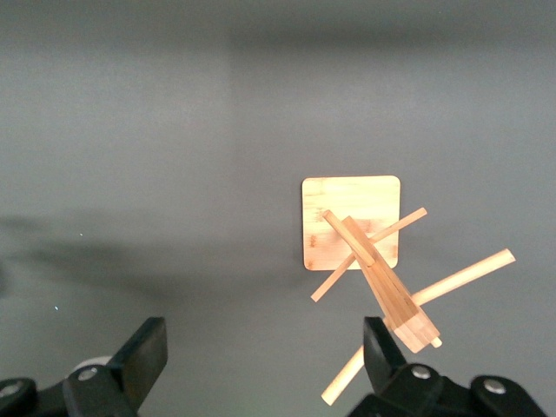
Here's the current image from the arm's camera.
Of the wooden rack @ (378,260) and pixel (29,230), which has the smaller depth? The wooden rack @ (378,260).
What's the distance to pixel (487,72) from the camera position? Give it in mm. 524 mm.
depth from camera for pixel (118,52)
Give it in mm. 537 mm.
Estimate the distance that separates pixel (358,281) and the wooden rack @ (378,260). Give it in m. 0.256 m.
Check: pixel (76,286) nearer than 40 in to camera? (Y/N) Y.
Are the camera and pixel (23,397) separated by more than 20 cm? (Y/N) N.
